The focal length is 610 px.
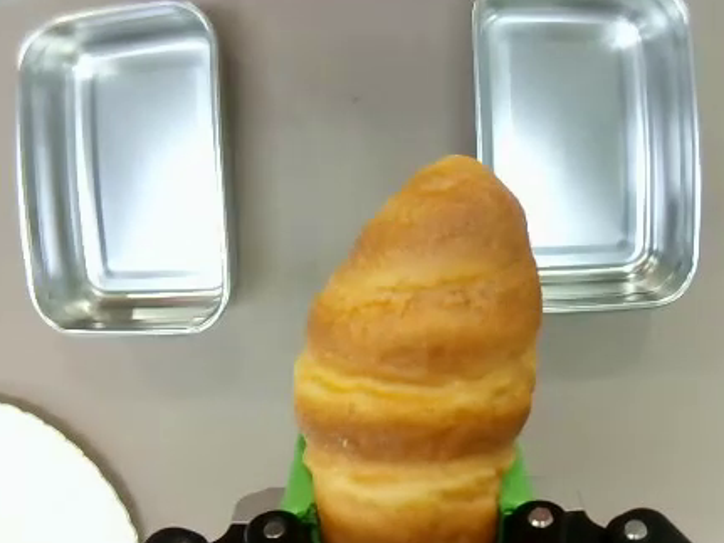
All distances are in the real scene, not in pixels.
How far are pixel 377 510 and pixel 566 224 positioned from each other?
0.293m

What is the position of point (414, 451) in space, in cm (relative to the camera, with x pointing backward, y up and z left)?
(-10.6, -3.2, -0.9)

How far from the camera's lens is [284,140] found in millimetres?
360

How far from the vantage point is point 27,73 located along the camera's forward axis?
30.7 centimetres

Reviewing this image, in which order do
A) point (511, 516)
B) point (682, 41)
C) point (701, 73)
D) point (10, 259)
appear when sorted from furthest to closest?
point (10, 259) > point (701, 73) > point (682, 41) > point (511, 516)

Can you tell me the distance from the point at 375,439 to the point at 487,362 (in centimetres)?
2.5

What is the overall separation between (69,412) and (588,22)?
1.445 feet

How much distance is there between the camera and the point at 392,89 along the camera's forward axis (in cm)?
35.2

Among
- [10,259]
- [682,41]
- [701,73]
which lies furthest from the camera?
[10,259]

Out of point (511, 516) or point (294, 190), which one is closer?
point (511, 516)

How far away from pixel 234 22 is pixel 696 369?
0.381 meters

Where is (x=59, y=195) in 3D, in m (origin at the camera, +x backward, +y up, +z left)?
(-0.354, 0.049, 0.193)

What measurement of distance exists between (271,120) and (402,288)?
0.902 feet

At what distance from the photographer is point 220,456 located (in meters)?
0.400

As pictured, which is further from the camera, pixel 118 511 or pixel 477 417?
pixel 118 511

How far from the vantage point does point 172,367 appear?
1.279 feet

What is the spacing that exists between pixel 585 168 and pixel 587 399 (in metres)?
0.151

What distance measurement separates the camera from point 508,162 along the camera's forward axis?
1.172 feet

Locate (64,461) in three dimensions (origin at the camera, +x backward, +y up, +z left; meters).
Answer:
(-0.396, -0.138, 0.220)

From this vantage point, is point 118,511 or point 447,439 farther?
point 118,511

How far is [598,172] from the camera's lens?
35.5 centimetres

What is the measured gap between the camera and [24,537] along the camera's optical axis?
41.8 centimetres

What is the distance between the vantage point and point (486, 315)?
10.8cm
